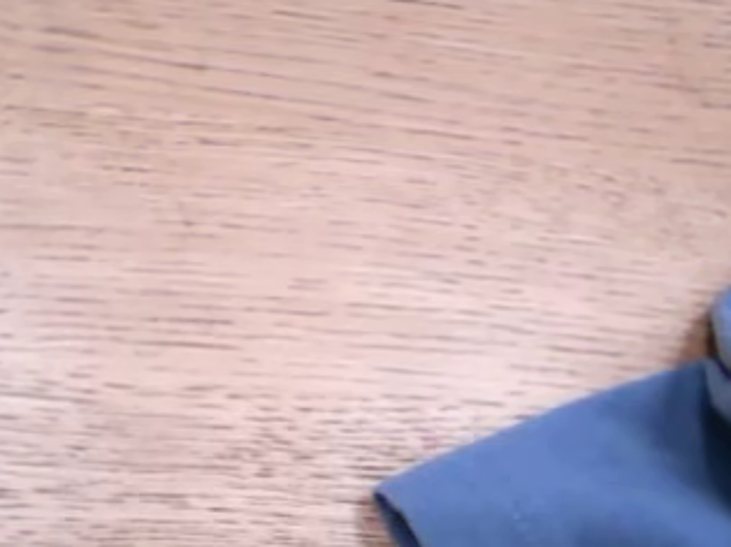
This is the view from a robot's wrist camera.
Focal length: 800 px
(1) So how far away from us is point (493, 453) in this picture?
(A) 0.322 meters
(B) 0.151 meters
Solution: B
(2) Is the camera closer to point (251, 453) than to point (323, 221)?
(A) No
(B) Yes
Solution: B
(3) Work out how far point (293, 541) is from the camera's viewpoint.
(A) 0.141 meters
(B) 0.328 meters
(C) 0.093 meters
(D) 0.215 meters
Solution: A
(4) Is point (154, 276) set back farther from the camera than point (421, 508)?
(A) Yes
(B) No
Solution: A
